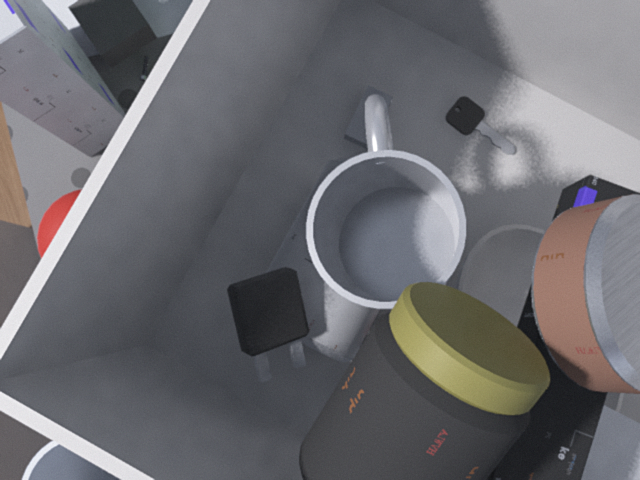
Q1. Can you tell how far the mug located at x=384, y=220 is from the camera?
A1. The camera is 37.6 cm from the mug located at x=384, y=220.

Q2. Tell me the distance from the viewpoint to the plug located at x=269, y=317.
A2. Its depth is about 35.4 cm.

Q3. Can you tell how far the block located at x=113, y=27 is from the camera?
A3. Its depth is about 45.1 cm.

Q4. Length of the straight line joining the plug located at x=269, y=317 and the block located at x=113, y=27?
A4. About 23.9 cm, straight-line.

Q5. what's the real distance the jar located at x=428, y=394 to the mug located at x=384, y=220
A5. About 15.4 cm.

Q6. Say the depth of pixel x=353, y=18.
A6. It's about 47.3 cm away.

Q7. how far apart pixel x=323, y=220 and pixel x=150, y=117
A7. About 10.4 cm.

Q8. Estimate the real-world distance between pixel x=371, y=313 and pixel x=227, y=212.
A8. Roughly 13.0 cm in a straight line.

